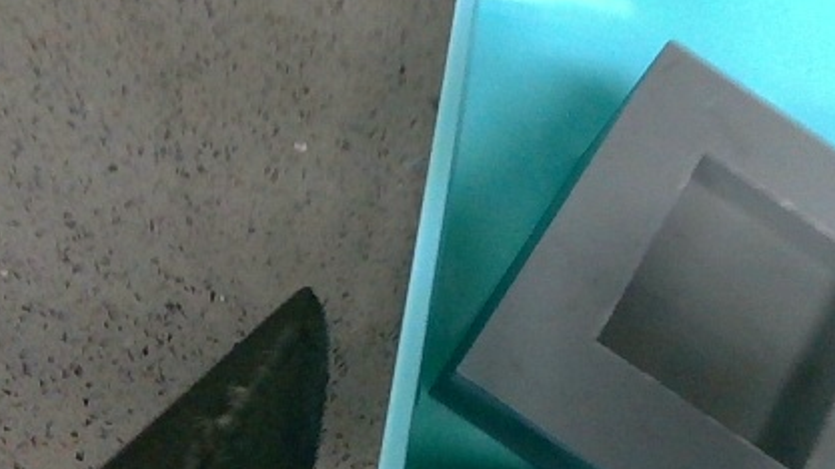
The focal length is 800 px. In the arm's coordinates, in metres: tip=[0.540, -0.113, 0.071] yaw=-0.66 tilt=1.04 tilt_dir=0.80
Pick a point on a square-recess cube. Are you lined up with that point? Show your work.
Square-recess cube: pixel (671, 353)
Going straight down, the gripper lands at: (514, 401)
Gap right in the picture ~ 0.035 m
Gap up in the picture ~ 0.014 m
Picture right, in the arm's axes = (cos(yaw), sin(yaw)) = (cos(-0.66), sin(-0.66)) = (0.790, -0.613)
Picture up, in the arm's axes = (-sin(yaw), cos(yaw)) = (0.613, 0.790)
Move = gap right * picture right + gap up * picture up = 0.035 * (0.790, -0.613) + 0.014 * (0.613, 0.790) = (0.036, -0.010) m
Goal = tip + move = (0.540, -0.113) + (0.036, -0.010) = (0.576, -0.123) m
Distance to move = sqrt(0.036**2 + (-0.010)**2) = 0.037 m
Lined up (within 0.02 m)? 0.037 >= 0.02, so no
